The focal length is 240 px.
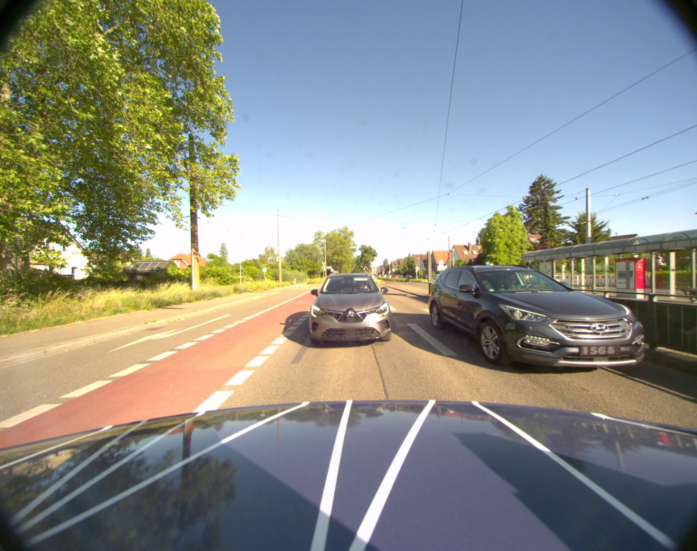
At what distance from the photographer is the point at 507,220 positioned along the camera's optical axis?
1610 inches

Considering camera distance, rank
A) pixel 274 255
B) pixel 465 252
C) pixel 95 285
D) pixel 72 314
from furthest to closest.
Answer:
1. pixel 274 255
2. pixel 465 252
3. pixel 95 285
4. pixel 72 314

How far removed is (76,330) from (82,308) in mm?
2136

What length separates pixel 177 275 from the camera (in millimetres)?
31004

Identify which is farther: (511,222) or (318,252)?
(318,252)

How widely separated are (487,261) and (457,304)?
40.1 m

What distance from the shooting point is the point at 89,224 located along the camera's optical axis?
14.4 metres

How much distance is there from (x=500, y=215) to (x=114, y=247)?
50.0m

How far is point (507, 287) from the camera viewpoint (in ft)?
17.7

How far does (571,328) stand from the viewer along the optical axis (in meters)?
3.19

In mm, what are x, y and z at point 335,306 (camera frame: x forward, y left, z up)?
(5169, 311, -585)

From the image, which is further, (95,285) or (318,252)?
(318,252)

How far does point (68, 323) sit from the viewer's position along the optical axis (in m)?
7.87

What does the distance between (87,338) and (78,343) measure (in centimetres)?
53

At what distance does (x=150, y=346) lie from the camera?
6.25 m

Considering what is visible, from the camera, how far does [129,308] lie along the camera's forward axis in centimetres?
1016

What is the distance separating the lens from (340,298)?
5834 millimetres

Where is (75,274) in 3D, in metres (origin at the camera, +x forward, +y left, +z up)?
(31.32, 35.15, 0.48)

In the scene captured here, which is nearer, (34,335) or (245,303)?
(34,335)

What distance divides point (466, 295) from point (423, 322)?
3702 mm

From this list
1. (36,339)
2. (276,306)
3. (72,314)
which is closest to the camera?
(36,339)

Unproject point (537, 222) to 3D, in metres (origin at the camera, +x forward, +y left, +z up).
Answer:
(67.02, -51.27, 15.34)

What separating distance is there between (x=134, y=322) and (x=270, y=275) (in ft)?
114
